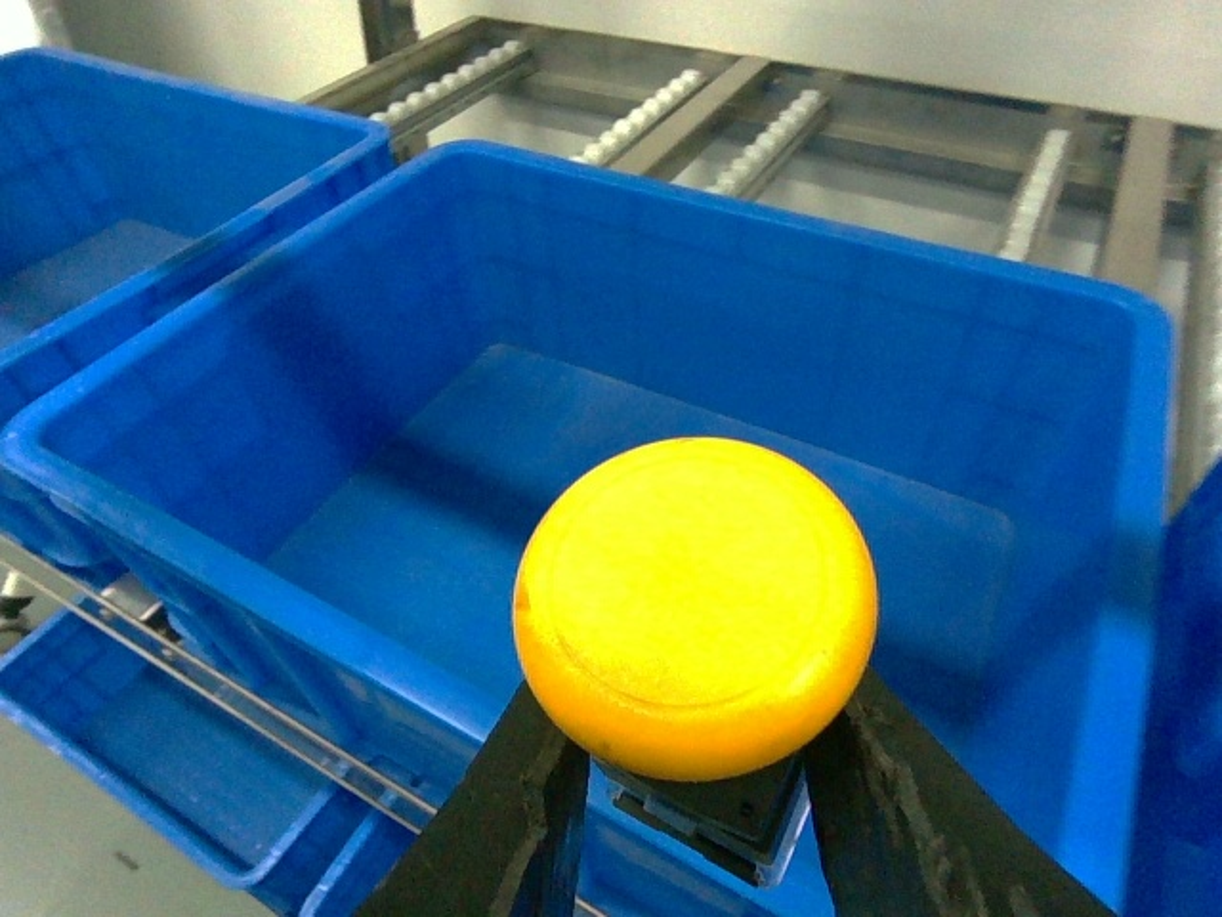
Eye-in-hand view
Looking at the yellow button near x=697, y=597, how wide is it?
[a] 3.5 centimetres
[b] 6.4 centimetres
a
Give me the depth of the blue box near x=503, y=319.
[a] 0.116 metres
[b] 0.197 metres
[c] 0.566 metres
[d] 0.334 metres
c
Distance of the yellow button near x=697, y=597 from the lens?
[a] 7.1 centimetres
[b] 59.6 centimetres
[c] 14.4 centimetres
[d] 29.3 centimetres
a
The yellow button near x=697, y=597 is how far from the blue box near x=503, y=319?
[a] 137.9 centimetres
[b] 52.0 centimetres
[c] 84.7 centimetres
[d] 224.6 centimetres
b
